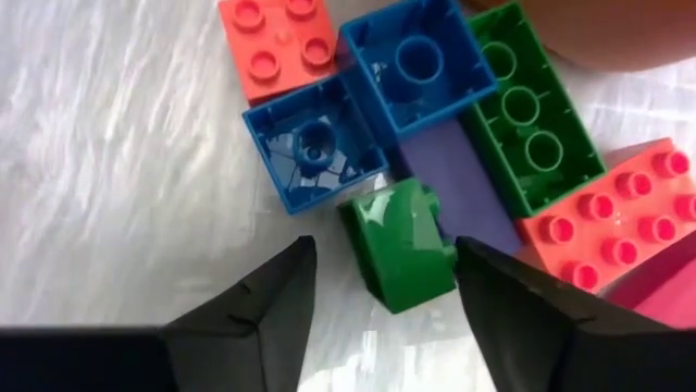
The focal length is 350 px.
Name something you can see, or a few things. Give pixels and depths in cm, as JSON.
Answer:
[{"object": "small green block", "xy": [400, 248], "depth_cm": 9.6}]

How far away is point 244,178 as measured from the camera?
122 mm

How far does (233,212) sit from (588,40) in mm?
137

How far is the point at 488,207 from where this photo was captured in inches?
4.60

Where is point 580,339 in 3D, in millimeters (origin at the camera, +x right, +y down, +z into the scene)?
(38, 23, 57)

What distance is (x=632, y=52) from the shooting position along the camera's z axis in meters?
0.120

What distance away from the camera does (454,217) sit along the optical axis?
11.4 centimetres

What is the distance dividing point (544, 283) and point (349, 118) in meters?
0.068

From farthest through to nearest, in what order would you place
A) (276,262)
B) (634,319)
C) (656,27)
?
1. (656,27)
2. (276,262)
3. (634,319)

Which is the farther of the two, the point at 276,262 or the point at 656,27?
the point at 656,27

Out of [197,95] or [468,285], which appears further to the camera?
[197,95]

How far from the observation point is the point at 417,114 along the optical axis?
102mm

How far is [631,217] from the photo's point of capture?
0.389 ft

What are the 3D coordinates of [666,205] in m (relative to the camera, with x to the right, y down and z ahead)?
(0.110, 0.003, 0.121)

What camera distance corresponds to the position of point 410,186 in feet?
0.322

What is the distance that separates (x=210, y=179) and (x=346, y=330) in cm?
6.9

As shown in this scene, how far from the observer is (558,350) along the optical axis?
0.203 ft

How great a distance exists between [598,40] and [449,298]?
0.103 metres
